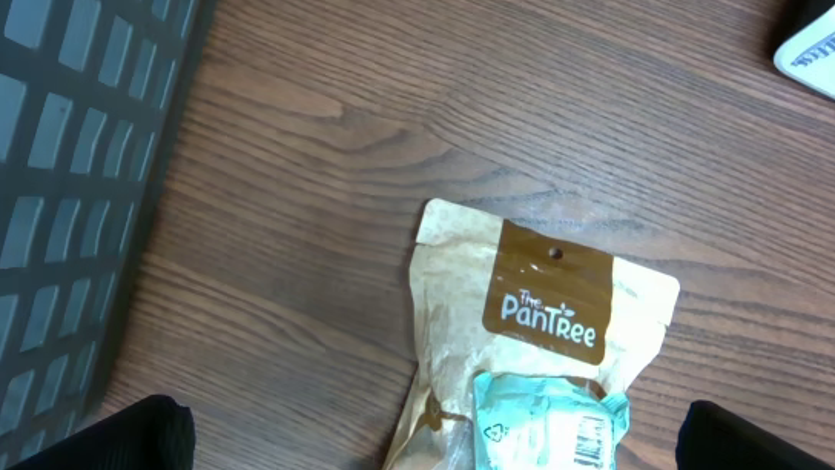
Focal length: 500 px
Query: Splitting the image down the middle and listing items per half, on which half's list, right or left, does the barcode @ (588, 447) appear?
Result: right
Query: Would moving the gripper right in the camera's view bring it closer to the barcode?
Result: yes
